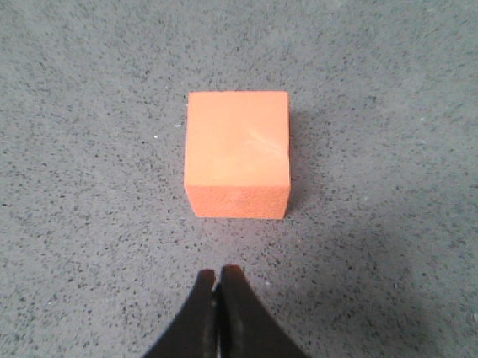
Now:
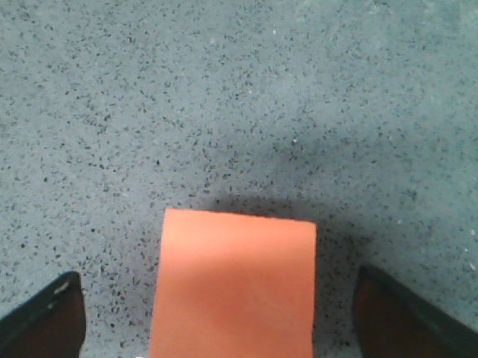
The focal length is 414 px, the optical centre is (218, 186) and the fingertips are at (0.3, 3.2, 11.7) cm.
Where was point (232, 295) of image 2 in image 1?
[235, 135]
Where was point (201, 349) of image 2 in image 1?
[217, 166]
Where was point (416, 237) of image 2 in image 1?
[377, 126]
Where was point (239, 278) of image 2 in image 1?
[239, 126]
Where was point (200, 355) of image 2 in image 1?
[217, 169]
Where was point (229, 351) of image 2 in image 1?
[235, 166]
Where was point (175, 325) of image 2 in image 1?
[200, 155]
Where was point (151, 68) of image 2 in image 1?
[175, 38]
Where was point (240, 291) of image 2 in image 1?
[240, 133]
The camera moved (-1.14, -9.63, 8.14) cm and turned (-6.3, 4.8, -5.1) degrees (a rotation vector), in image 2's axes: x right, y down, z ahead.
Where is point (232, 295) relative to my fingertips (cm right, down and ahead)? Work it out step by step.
Match in image 1: (235, 135)
Lens distortion: small
Corrected for the turn = (235, 135) rotated by (6.3, -4.8, 5.1) degrees = (207, 88)
Shift in y = 88 - 295 = -207 px
Pixels from centre = 88 - 186 = -98 px
Depth = (focal length * move down - pixels from centre * move ahead) / shift = (414 * (-9.63) - (-98) * 8.14) / (-207) = (-3986.82 - (-797.72)) / (-207) = -3189.1 / (-207) = 15.4 cm
Right of the camera = (x - centre x) * depth / focal length = (232 - 218) * 15.4 / 414 = 0.5 cm
Down from the camera = (y - centre y) * depth / focal length = (295 - 186) * 15.4 / 414 = 4.1 cm
Offset = (right, down, depth) - fingertips = (0.5, 4.1, 15.4) - (0.3, 3.2, 11.7) = (0.2, 0.9, 3.7) cm
Would closing now pinch that exact spot? no
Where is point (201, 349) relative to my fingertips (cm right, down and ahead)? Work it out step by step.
Match in image 1: (217, 166)
Lens distortion: small
Corrected for the turn = (217, 166) rotated by (6.3, -4.8, 5.1) degrees = (186, 118)
Shift in y = 118 - 349 = -231 px
Pixels from centre = 118 - 186 = -68 px
Depth = (focal length * move down - pixels from centre * move ahead) / shift = (414 * (-9.63) - (-68) * 8.14) / (-231) = (-3986.82 - (-553.52)) / (-231) = -3433.3 / (-231) = 14.9 cm
Right of the camera = (x - centre x) * depth / focal length = (201 - 218) * 14.9 / 414 = -0.6 cm
Down from the camera = (y - centre y) * depth / focal length = (349 - 186) * 14.9 / 414 = 5.9 cm
Offset = (right, down, depth) - fingertips = (-0.6, 5.9, 14.9) - (0.3, 3.2, 11.7) = (-0.9, 2.7, 3.2) cm
Would closing now pinch that exact spot? no
